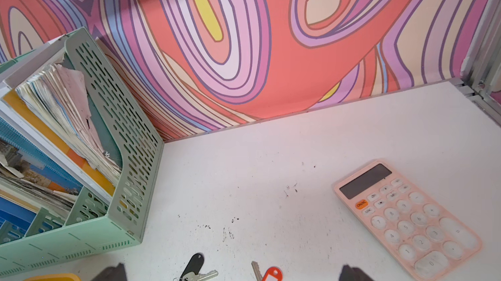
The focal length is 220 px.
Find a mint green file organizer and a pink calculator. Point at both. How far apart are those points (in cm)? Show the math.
Mint green file organizer: pixel (101, 228), depth ≈ 36.2 cm
Pink calculator: pixel (430, 241), depth ≈ 26.3 cm
Gap across the image ≈ 44.7 cm
Depth gap = 36.2 - 26.3 = 9.9 cm
Total distance = √(gap across the image² + depth gap²) = √(44.7² + 9.9²) = 45.8 cm
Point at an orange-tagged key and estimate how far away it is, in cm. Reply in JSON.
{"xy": [272, 279], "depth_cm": 29.6}
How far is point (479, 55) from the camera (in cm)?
40.8
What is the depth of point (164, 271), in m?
0.353
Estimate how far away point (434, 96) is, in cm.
41.1
